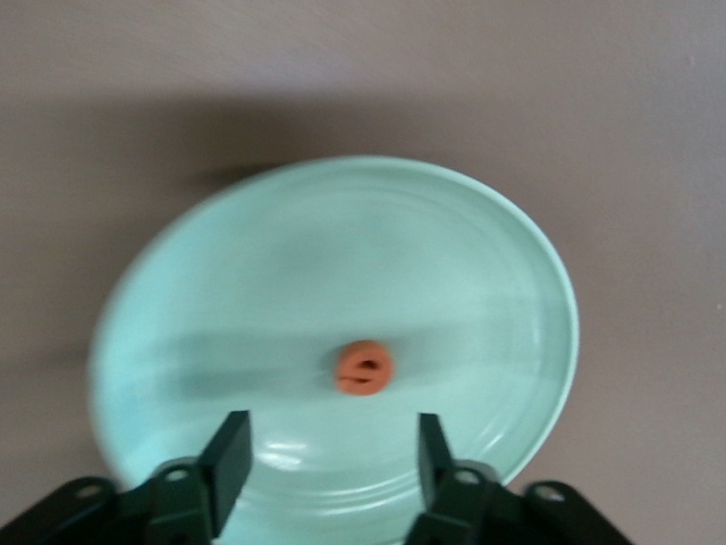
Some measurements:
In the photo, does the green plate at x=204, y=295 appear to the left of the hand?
Yes
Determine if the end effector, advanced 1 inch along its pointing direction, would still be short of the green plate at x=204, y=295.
No
